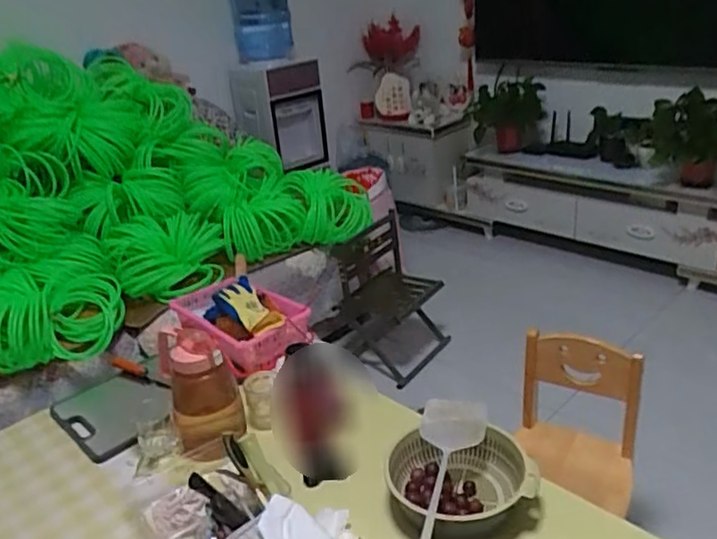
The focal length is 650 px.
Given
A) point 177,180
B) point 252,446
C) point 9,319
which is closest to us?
point 252,446

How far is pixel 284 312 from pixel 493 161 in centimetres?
175.0

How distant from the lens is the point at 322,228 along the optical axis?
2.035m

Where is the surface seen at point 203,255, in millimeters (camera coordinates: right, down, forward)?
(-445, -40, 1864)

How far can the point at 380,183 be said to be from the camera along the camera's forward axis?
239.7cm

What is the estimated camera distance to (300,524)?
899mm

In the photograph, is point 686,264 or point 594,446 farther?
point 686,264

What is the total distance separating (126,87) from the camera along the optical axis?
1.892 m

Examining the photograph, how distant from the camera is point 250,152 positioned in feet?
6.579

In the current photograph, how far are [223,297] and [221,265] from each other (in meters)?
0.465

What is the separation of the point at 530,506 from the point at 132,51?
201.0 centimetres

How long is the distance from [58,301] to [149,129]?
0.597 metres

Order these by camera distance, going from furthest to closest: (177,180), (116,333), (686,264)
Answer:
(686,264) → (177,180) → (116,333)

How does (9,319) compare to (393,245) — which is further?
(393,245)

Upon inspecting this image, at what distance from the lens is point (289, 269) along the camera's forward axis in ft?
6.460

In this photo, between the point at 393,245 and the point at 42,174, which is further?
the point at 393,245

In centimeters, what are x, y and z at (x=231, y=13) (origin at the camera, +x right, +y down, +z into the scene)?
(-40.8, -82.0, 207.8)

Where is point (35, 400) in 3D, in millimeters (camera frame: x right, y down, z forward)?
(-812, 328, 1626)

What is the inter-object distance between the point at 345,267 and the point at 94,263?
73.8 centimetres

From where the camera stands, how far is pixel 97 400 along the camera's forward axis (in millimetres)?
1373

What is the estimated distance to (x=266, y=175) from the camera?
2.049m

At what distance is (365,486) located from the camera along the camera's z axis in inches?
43.49

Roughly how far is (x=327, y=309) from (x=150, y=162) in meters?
0.711
